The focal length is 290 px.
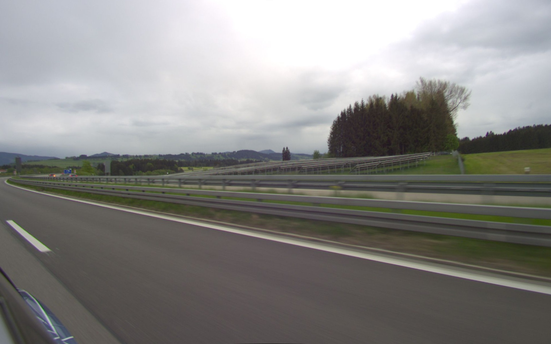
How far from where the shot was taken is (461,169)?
147ft

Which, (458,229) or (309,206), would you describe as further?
(309,206)

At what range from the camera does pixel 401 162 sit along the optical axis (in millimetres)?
56176

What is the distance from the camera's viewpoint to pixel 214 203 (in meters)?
9.63

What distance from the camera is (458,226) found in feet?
16.5

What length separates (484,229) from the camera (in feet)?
15.7

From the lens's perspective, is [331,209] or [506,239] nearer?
[506,239]

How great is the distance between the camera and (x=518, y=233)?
449 centimetres

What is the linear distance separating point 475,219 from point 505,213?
1.50ft

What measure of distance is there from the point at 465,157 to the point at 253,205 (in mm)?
54089

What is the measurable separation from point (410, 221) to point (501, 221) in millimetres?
1373

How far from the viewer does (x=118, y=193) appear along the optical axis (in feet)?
50.2

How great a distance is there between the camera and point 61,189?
945 inches

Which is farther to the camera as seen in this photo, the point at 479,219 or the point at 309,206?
the point at 309,206

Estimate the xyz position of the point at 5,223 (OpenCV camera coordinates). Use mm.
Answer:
(-8429, 1623, 9099)

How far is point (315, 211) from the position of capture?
6947mm

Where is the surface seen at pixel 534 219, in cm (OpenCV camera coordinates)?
(478, 86, 520)

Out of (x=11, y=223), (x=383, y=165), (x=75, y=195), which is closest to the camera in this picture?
(x=11, y=223)

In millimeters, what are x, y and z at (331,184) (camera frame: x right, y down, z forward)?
(2096, 460, 9972)

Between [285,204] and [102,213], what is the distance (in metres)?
7.80

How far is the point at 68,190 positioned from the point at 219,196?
1989cm

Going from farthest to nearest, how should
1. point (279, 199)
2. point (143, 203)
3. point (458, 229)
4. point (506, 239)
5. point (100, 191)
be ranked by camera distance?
point (100, 191) → point (143, 203) → point (279, 199) → point (458, 229) → point (506, 239)

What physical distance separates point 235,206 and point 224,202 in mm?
546
